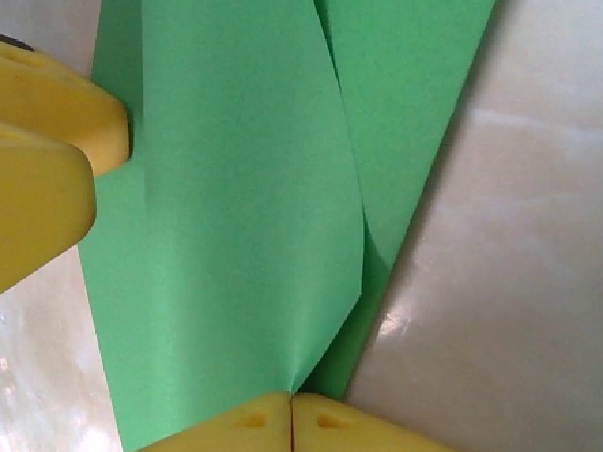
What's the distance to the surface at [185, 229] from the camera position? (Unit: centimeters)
That's 10.7 centimeters.
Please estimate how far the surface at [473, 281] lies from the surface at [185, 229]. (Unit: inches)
Just about 2.3 inches.
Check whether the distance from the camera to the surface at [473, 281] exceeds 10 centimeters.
nope
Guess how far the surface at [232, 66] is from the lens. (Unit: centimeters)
9.4 centimeters, roughly.
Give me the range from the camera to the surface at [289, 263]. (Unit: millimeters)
91 millimeters, roughly.
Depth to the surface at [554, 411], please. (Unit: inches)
Depth: 2.7 inches.
